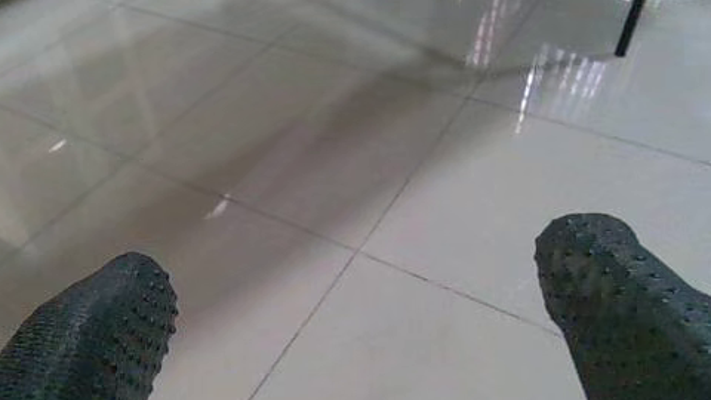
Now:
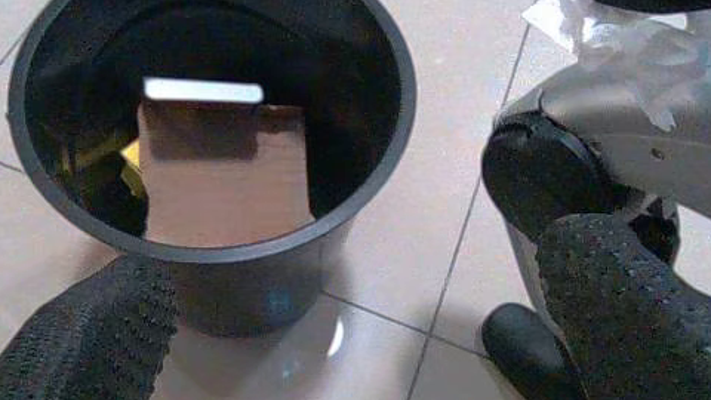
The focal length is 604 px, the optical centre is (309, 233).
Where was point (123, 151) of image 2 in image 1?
out of view
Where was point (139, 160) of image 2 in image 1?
out of view
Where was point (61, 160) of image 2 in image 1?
out of view
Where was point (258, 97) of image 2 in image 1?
out of view
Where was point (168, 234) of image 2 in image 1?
out of view
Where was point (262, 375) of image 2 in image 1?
out of view
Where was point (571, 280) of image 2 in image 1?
on the gripper
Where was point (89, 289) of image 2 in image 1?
on the gripper
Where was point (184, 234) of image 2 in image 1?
out of view
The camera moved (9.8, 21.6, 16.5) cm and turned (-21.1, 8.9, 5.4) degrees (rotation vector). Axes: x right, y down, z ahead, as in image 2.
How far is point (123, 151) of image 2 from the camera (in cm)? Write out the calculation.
Match in image 1: out of view, so can't triangulate
Estimated depth ≈ 51.4 cm
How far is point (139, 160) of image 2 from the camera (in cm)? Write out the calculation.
Match in image 1: out of view, so can't triangulate
Estimated depth ≈ 51.2 cm
